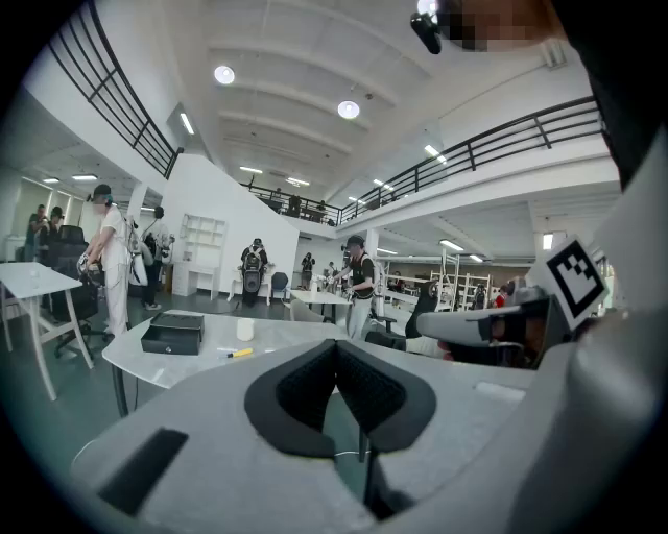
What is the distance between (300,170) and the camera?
7196 mm

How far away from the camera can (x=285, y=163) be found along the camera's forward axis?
261.42 inches

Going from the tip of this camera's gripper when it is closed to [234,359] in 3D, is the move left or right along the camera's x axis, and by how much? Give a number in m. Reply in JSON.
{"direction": "left", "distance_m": 0.417}

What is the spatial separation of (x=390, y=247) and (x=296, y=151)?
5.67 meters

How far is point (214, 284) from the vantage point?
3.10 metres

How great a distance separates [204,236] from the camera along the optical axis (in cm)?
313.0

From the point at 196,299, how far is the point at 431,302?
13.596 ft

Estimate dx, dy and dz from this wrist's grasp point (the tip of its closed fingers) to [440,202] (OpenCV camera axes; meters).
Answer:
(1.750, -1.051, 2.118)

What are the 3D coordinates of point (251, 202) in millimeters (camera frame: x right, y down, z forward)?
(-2169, -1561, 3656)

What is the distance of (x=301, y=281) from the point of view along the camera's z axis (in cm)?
617.6

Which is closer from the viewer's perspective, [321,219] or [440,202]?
[440,202]

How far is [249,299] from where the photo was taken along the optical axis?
3235mm

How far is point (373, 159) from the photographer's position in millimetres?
4732

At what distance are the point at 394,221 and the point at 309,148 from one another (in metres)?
5.18

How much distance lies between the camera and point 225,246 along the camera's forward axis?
340.6cm

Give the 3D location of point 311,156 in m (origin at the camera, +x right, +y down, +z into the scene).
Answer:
(-1.038, -4.748, 6.222)

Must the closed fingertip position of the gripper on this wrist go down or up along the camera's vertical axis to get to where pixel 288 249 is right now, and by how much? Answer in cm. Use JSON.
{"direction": "up", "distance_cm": 41.5}

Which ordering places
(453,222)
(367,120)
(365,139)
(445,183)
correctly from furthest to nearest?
(365,139), (367,120), (453,222), (445,183)

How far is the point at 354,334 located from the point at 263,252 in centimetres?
259.4

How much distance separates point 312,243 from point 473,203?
549.0 cm

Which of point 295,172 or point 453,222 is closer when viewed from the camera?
point 453,222

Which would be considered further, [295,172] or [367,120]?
[295,172]

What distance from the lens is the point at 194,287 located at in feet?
9.96

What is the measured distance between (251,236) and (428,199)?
4.02 meters

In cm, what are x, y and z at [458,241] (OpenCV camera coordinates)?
(390.7, -67.9, 419.6)

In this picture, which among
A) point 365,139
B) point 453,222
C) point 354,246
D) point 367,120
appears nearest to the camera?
point 354,246

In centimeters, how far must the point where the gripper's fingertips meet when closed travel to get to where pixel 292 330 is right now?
93.5
